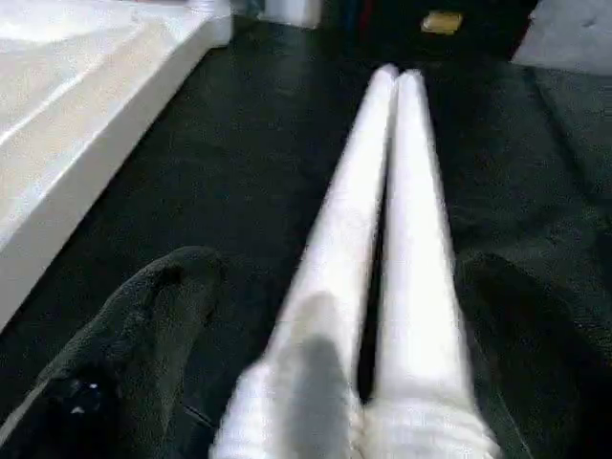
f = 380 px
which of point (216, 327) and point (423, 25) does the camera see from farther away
Probably point (423, 25).
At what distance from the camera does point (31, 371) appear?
Point (31, 371) sits about 0.167 metres away.
